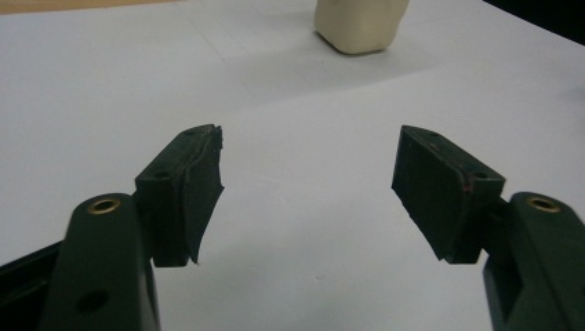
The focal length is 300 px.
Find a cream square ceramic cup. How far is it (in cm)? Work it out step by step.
Location: (356, 24)
Edges: (315, 26), (398, 26)
Span in the image = 398 - 315 = 83 px
True span ~ 9.4 cm
Distance from the camera = focal length * true span / span in the image = 300 * 9.4 / 83 = 34.0 cm
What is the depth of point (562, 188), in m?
0.245
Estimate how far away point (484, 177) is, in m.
0.077
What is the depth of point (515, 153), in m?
0.267
